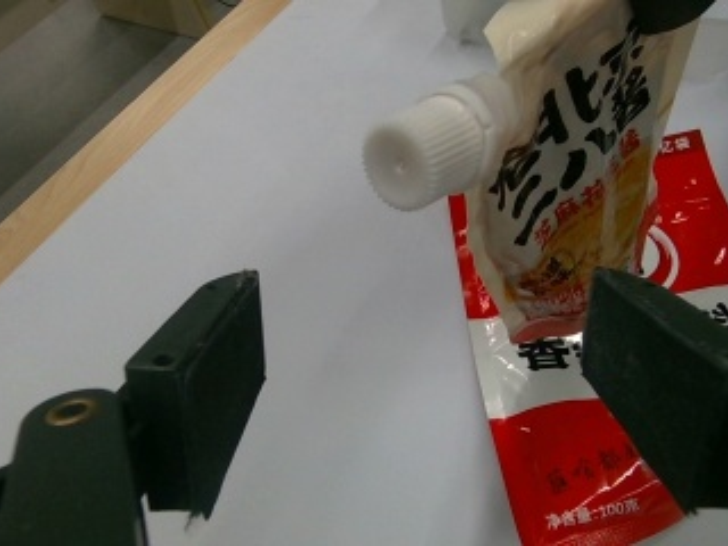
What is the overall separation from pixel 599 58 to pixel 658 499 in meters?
0.18

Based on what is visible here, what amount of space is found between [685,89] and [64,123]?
1.68 meters

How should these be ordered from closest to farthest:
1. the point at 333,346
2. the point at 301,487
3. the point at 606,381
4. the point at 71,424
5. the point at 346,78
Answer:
the point at 71,424
the point at 606,381
the point at 301,487
the point at 333,346
the point at 346,78

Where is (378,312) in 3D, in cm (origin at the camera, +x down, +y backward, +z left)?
(2.3, -29.0, -0.9)

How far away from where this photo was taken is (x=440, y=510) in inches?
9.01

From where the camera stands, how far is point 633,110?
0.13m

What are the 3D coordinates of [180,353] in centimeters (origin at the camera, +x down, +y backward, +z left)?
(1.2, -7.1, 2.6)

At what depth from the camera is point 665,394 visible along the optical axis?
7.6 centimetres

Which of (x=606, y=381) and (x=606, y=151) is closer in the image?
(x=606, y=381)

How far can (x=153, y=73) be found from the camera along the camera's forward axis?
1.57 metres

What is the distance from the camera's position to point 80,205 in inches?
16.54

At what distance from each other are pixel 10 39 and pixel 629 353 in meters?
1.55

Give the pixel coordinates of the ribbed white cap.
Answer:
[426,153]

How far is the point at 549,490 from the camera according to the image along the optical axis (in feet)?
0.68

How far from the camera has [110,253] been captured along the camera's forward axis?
0.36 m

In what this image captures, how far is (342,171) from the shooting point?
35.4 cm

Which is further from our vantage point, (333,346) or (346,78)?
(346,78)

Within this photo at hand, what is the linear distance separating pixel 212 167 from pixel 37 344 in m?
0.17
